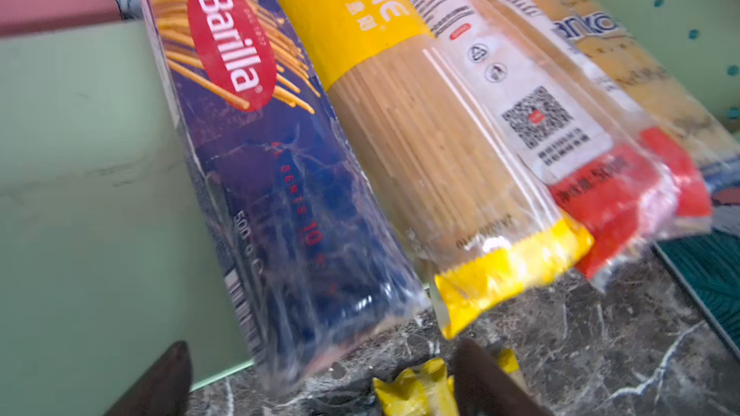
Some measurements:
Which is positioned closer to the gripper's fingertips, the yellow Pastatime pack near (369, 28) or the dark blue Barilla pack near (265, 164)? the dark blue Barilla pack
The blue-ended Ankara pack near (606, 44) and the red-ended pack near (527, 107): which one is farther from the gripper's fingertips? the blue-ended Ankara pack
